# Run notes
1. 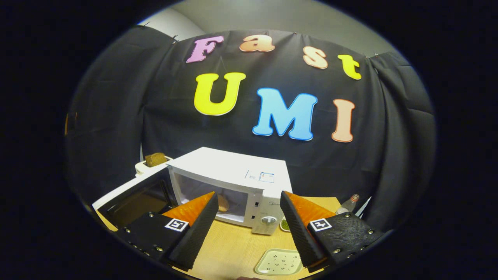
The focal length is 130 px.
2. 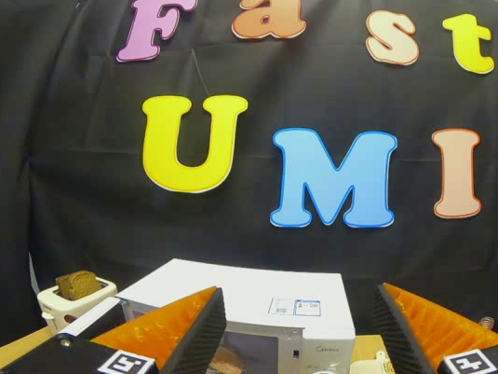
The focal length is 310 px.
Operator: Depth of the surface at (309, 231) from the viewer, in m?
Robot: 0.801
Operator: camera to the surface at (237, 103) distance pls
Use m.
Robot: 0.817
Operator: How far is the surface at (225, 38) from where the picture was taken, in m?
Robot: 0.835
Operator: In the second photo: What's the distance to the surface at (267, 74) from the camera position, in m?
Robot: 0.815
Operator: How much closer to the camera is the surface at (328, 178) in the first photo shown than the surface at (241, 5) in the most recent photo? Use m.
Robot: 0.174
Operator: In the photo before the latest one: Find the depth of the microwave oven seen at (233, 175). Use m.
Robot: 0.358
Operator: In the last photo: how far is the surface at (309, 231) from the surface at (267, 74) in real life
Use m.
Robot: 0.520
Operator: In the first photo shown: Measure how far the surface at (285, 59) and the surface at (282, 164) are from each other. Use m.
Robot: 0.713
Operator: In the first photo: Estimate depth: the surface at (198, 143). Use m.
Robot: 0.720
